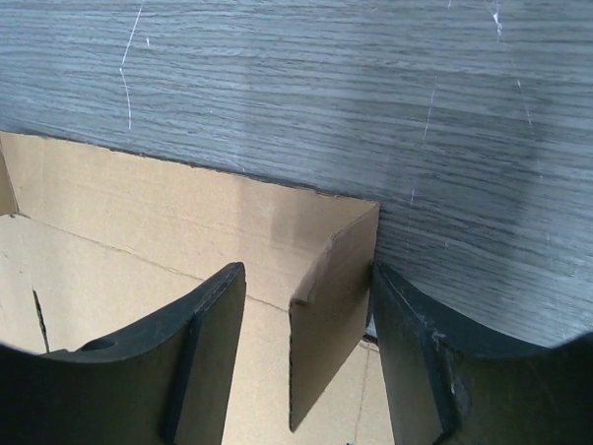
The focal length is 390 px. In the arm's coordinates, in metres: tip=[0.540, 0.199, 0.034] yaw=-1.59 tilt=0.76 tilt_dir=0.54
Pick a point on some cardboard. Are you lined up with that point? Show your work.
Cardboard: pixel (116, 231)
Going straight down, the gripper lands at: (320, 257)
Error right in the picture ≈ -0.132 m
Error up in the picture ≈ -0.007 m, after correcting for the viewing angle (in raw pixels, the point is above the landing spot)
Picture right, in the arm's axes = (cos(yaw), sin(yaw)) = (cos(-1.59), sin(-1.59)) = (-0.019, -1.000)
Picture up, in the arm's axes = (-sin(yaw), cos(yaw)) = (1.000, -0.019)
Move = error right · picture right + error up · picture up = -0.132 · (-0.019, -1.000) + (-0.007) · (1.000, -0.019) = (-0.004, 0.132) m
Target = tip + move = (0.540, 0.199) + (-0.004, 0.132) = (0.536, 0.331) m
Distance to move = √((-0.004)² + 0.132²) = 0.132 m
Lined up (within 0.02 m)? 0.132 ≥ 0.02, so no
